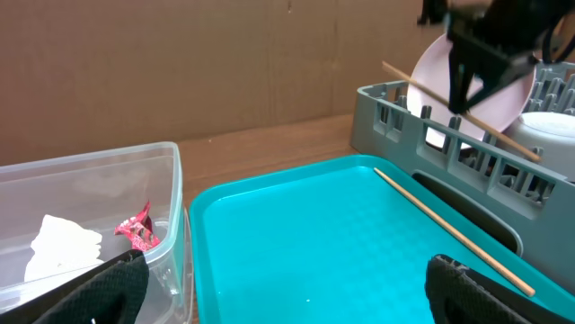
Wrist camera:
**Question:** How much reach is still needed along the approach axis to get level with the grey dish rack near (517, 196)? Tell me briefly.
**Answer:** Something like 17.3 cm.

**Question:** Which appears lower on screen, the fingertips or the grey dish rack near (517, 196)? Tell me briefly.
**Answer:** In the frame, the fingertips appear lower than the grey dish rack near (517, 196).

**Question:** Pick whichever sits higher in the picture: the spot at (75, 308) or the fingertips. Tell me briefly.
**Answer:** The fingertips are higher in the picture.

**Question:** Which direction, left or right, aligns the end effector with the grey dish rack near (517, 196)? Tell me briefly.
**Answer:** Going by the photo, right.

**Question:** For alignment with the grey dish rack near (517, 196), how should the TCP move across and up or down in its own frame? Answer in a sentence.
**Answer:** It's 22.9 cm right and 8.4 cm down in the gripper's frame.

